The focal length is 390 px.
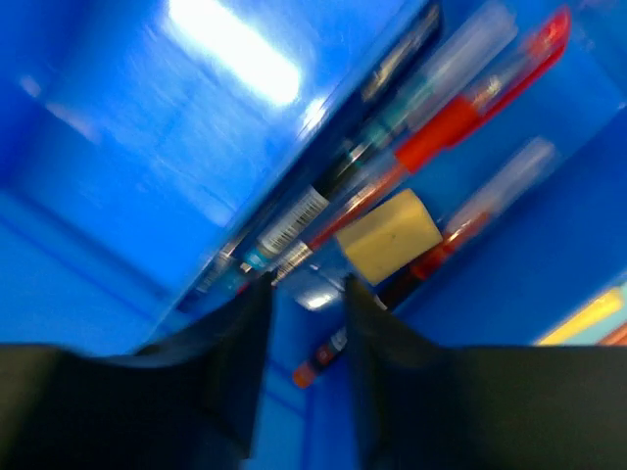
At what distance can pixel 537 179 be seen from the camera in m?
0.152

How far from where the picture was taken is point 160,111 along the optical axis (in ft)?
0.480

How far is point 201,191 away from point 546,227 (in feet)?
0.446

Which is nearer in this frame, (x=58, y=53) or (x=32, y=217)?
(x=58, y=53)

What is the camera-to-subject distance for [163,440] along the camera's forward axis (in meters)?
0.059

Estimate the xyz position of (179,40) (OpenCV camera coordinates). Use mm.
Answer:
(-51, -69, 137)

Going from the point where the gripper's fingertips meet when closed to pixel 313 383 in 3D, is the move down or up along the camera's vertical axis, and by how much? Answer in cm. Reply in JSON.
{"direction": "down", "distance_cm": 5.7}

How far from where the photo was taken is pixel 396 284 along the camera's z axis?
166 mm

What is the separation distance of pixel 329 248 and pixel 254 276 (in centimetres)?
3.6

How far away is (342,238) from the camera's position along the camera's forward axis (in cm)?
15.5

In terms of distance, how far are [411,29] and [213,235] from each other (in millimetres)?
110

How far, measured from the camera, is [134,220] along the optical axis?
164 millimetres

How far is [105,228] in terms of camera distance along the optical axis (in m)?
0.166

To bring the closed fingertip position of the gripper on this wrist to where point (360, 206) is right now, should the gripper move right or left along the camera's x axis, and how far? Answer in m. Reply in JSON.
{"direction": "right", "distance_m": 0.021}

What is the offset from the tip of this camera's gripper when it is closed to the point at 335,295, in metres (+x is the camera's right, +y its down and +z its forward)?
(0.012, 0.009, 0.025)

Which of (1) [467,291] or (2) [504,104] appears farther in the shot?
(1) [467,291]

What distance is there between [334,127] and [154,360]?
106mm

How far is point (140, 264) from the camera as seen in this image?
0.566ft

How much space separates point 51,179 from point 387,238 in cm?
14.1

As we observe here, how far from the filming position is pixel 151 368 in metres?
0.052

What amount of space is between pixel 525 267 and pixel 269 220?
3.97 inches

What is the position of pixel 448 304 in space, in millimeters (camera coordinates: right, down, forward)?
(54, 31, 164)

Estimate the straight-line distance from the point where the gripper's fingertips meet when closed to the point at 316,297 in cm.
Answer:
2.8

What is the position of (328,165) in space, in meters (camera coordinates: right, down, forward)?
(0.002, -0.025, 0.148)
